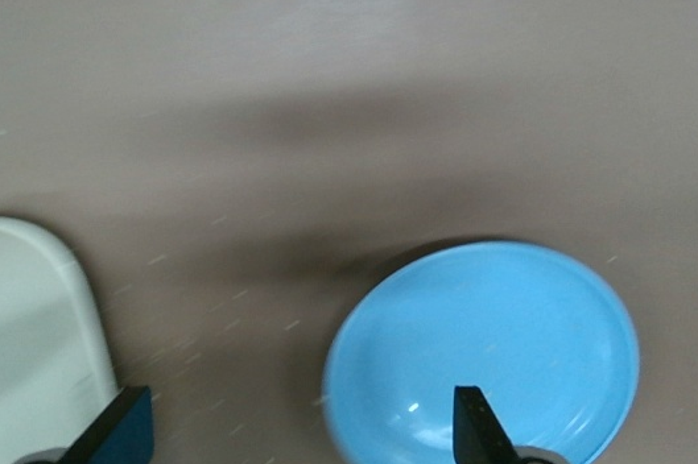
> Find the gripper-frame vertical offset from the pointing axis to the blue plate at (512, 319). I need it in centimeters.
Down by 2.9 centimeters
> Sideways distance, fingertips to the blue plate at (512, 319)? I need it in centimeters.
Right by 12.5 centimeters
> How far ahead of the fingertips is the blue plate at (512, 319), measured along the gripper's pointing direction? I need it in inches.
6.6 inches
